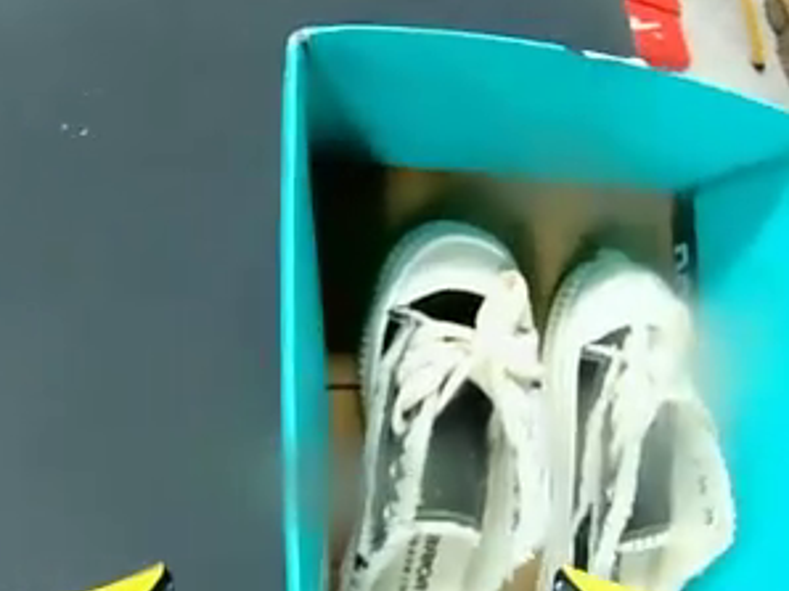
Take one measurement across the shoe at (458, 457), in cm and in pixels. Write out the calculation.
Actual size ~ 8.3 cm
Edge pixels: (366, 450), (540, 465)
Size in pixels = sqrt((540 - 366)**2 + (465 - 450)**2) = 175 px
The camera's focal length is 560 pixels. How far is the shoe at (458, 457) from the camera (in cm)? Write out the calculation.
Depth = focal length * actual size / size in pixels = 560 * 8.3 / 175 = 26.6 cm
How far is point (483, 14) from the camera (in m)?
0.346
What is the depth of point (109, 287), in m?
0.322
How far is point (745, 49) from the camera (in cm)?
119.4
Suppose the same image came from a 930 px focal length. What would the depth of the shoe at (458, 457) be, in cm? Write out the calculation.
Depth = focal length * actual size / size in pixels = 930 * 8.3 / 175 = 44.1 cm
